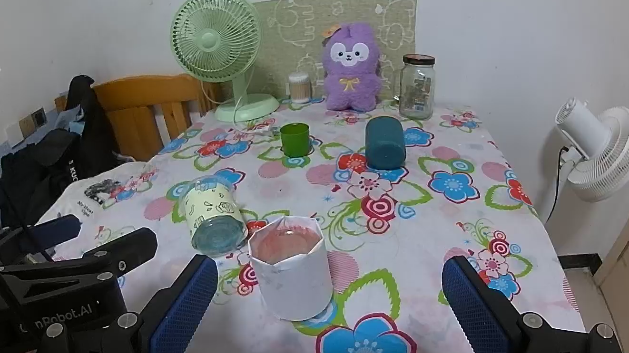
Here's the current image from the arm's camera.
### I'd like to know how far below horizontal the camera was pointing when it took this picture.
Approximately 32 deg

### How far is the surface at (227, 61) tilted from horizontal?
Approximately 69 deg

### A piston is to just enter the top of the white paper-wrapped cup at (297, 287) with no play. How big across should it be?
Approximately 2.0 inches

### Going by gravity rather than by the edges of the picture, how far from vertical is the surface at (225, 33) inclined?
Approximately 1 deg

